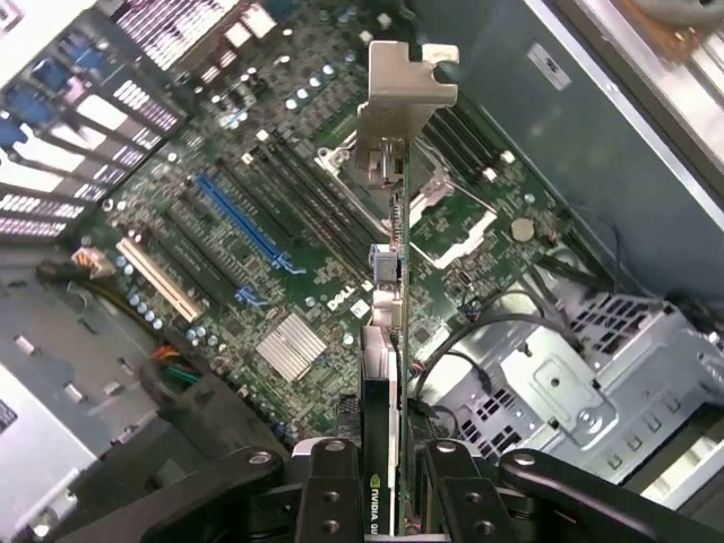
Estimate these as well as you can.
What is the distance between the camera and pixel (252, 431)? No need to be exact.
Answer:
Roughly 33 cm
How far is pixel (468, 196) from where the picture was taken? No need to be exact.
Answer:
Roughly 38 cm
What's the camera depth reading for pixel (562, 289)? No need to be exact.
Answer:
Roughly 40 cm
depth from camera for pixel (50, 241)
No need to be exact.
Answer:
Roughly 35 cm
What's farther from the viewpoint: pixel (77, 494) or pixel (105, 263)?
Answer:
Pixel (105, 263)
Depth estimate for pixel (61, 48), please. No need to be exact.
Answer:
Roughly 23 cm
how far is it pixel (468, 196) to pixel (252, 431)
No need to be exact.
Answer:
Roughly 26 cm
